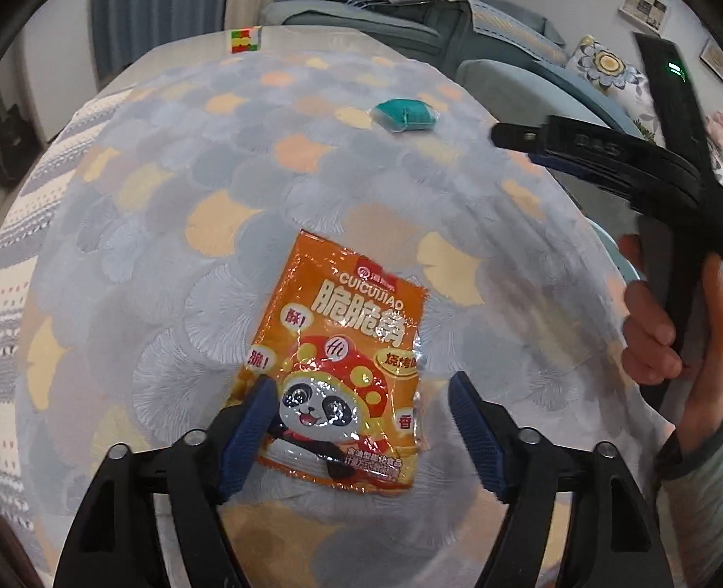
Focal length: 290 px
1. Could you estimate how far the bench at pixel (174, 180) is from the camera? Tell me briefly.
The distance between the lens and the bench at pixel (174, 180) is 17.7 cm.
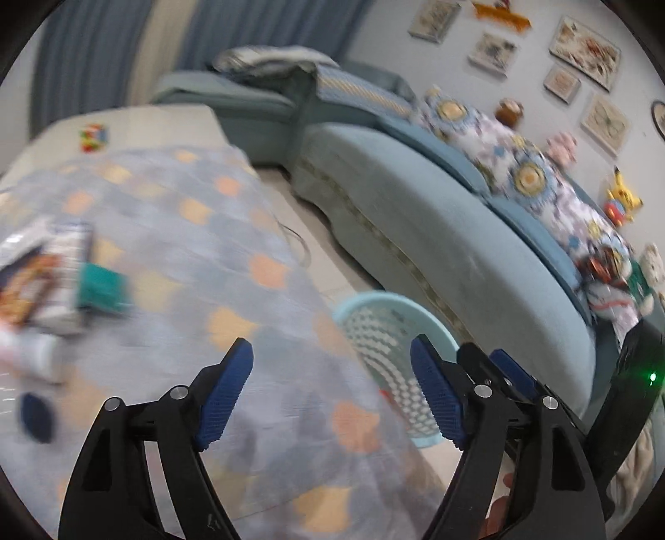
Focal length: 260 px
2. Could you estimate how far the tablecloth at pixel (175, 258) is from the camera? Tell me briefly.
The distance between the lens and the tablecloth at pixel (175, 258) is 25.0 cm.
